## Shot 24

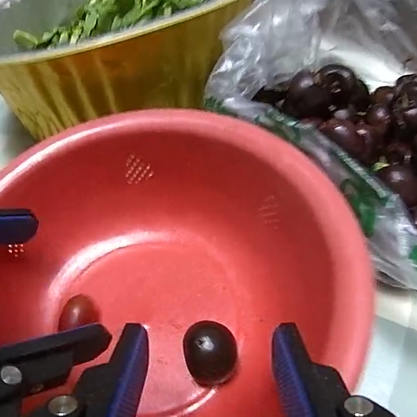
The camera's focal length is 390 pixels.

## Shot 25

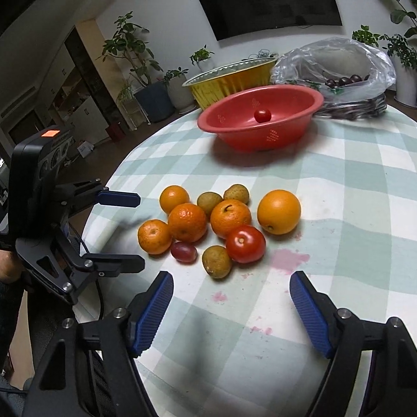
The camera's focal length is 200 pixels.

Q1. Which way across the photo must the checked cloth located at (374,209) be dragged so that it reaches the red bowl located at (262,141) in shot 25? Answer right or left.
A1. left

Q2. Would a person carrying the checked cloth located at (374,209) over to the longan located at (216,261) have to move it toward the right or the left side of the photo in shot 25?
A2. left

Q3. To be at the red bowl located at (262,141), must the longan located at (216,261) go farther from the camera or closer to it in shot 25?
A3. farther

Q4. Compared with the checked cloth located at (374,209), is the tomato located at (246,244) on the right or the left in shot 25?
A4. left

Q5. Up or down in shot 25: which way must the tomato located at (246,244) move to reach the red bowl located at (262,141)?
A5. up

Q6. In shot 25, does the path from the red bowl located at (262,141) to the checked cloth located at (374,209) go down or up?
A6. down

